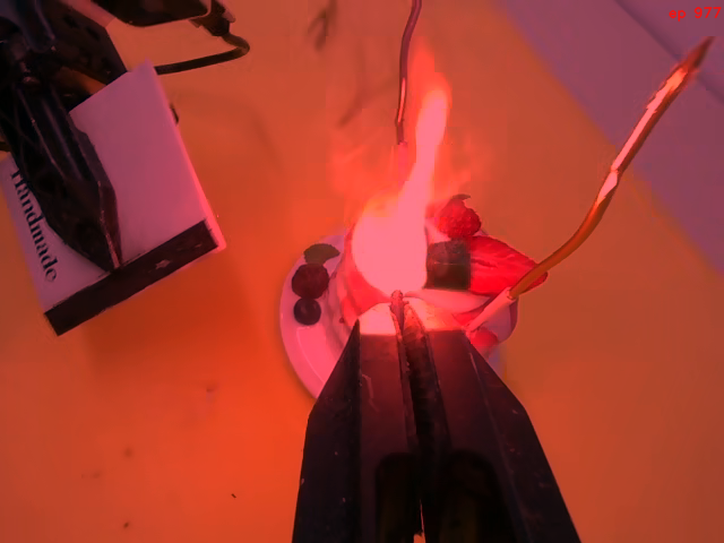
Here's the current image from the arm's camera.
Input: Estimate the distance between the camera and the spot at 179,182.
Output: About 0.153 m.
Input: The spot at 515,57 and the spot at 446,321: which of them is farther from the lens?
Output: The spot at 515,57.
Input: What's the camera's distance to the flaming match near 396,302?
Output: About 0.094 m.
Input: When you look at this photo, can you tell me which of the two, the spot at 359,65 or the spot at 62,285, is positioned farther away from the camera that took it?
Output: The spot at 359,65.
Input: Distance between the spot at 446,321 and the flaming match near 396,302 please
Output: About 0.014 m.
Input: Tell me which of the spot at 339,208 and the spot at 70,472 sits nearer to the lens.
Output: The spot at 70,472.
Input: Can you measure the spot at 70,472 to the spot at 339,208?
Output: About 0.188 m.
